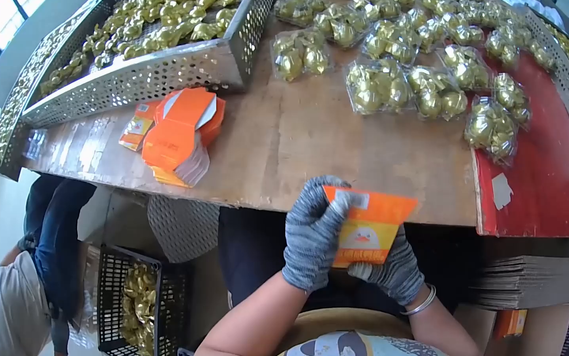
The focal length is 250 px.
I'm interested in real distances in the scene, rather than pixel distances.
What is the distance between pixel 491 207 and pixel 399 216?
24.7 centimetres

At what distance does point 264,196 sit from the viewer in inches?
15.91

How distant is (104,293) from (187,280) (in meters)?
0.349

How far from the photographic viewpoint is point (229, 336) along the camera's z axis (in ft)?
0.923

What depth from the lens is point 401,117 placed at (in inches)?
16.73

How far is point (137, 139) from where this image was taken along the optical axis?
1.556 ft

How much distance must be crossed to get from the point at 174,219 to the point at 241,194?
23.42 inches

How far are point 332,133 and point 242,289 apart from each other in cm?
34.5

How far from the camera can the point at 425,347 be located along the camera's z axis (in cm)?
21.1

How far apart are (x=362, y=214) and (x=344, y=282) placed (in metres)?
0.275

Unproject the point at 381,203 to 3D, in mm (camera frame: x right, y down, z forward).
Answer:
(113, 30, 270)

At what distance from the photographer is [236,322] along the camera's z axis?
11.26 inches

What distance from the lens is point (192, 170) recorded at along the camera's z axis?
0.420 m

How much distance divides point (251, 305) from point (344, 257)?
0.140 metres

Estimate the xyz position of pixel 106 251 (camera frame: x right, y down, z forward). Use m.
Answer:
(-0.660, 0.254, 0.685)

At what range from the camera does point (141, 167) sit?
1.505 ft

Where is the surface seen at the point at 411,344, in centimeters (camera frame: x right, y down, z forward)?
(15.0, 20.5, 21.8)

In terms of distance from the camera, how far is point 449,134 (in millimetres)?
401
